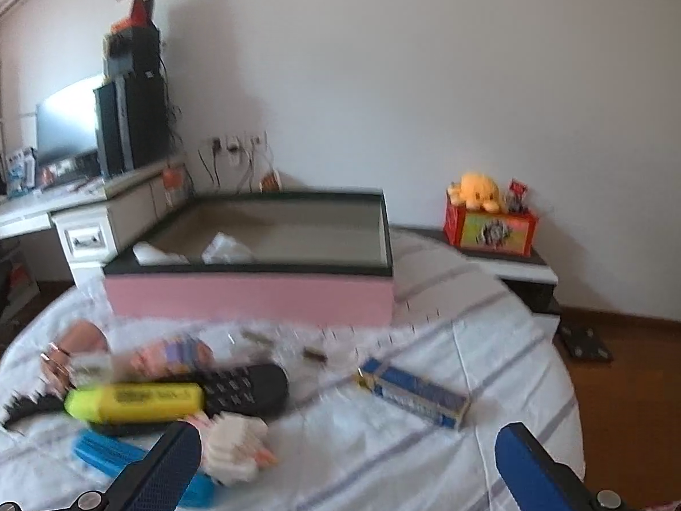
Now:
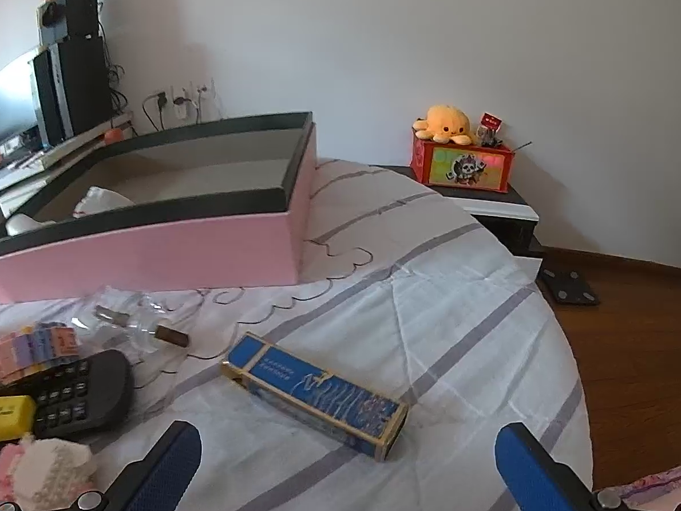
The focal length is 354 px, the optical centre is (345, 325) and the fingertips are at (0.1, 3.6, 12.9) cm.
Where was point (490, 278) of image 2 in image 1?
[517, 330]
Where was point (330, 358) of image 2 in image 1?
[424, 372]
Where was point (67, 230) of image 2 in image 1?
[200, 268]
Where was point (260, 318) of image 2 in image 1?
[373, 348]
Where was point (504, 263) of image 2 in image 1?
[527, 320]
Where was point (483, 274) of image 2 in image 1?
[513, 327]
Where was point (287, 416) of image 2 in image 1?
[398, 405]
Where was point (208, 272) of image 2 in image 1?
[323, 314]
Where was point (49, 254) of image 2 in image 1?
[179, 283]
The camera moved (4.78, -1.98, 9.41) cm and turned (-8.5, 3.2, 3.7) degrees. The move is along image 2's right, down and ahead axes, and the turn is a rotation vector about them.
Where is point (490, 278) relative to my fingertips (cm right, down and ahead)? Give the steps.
Match in image 1: (517, 330)
Lens distortion: too large to triangulate
Estimated depth ≈ 20.1 cm
Right of the camera ≈ 8.9 cm
Down from the camera ≈ -2.9 cm
From the fingertips = (right, down, depth) - fingertips = (8.9, -2.9, 20.1) - (0.1, 3.6, 12.9) = (8.8, -6.5, 7.2) cm
Would the fingertips close on that exact spot? no
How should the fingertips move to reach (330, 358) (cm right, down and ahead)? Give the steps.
Match in image 1: (424, 372)
Lens distortion: small
With the camera's turn undone = (424, 372) rotated by (8.5, -3.2, -3.7) degrees = (404, 315)
Parallax in x = 404 - 330 = 74 px
Pixels from centre = 404 - 345 = 59 px
Depth = (focal length · move right - pixels from centre · move ahead) / parallax = (354 · 4.78 - 59 · 9.41) / 74 = (1692.12 - 555.19) / 74 = 1136.93 / 74 = 15.4 cm
Right of the camera = (x - centre x) · depth / focal length = (330 - 345) · 15.4 / 354 = -0.7 cm
Down from the camera = (y - centre y) · depth / focal length = (358 - 325) · 15.4 / 354 = 1.4 cm
From the fingertips = (right, down, depth) - fingertips = (-0.7, 1.4, 15.4) - (0.1, 3.6, 12.9) = (-0.8, -2.2, 2.5) cm
Would the fingertips close on that exact spot? no
